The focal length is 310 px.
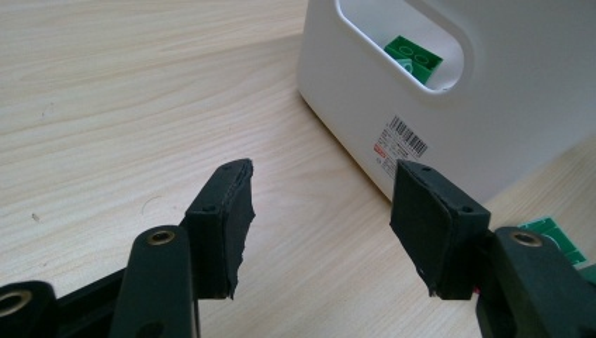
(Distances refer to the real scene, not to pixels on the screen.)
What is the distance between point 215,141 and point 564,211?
27.1 centimetres

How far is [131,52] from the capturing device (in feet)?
0.82

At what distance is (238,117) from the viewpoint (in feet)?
0.75

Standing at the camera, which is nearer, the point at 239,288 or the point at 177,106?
the point at 239,288

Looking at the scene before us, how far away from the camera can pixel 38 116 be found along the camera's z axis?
196 millimetres

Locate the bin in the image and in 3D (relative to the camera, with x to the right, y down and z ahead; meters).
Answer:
(492, 106), at (0.078, -0.025, 0.120)

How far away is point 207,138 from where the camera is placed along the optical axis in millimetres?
211

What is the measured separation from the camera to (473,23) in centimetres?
11.4

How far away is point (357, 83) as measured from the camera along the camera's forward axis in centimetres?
17.7

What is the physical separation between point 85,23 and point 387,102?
26.8 centimetres

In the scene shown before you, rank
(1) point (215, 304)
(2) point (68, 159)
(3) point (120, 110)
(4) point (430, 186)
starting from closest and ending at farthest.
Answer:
(4) point (430, 186) < (1) point (215, 304) < (2) point (68, 159) < (3) point (120, 110)

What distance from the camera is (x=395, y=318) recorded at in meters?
0.16

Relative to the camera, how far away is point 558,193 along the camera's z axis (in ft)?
0.81

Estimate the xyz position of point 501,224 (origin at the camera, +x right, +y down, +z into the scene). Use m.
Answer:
(0.146, 0.040, 0.215)

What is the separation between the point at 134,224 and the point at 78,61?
0.503 feet

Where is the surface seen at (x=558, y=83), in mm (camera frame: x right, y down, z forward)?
(89, -29, 102)

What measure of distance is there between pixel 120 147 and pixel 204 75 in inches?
3.61

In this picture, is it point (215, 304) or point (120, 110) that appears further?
point (120, 110)

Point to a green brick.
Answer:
[412, 57]
